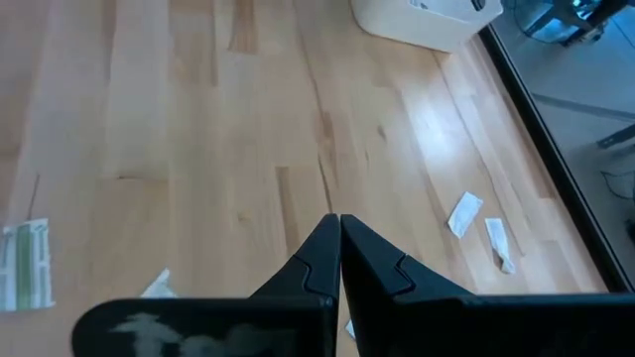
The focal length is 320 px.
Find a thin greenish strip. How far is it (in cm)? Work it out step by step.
Location: (23, 259)
Edges: (24, 225), (24, 308)
Size in pixels = 308 - 225 = 83 px
Physical size ≈ 4.9 cm
Depth = focal length · physical size / size in pixels = 320 · 4.9 / 83 = 18.9 cm
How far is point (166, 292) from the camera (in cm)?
21.0
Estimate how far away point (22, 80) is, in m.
0.231
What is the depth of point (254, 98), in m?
0.307
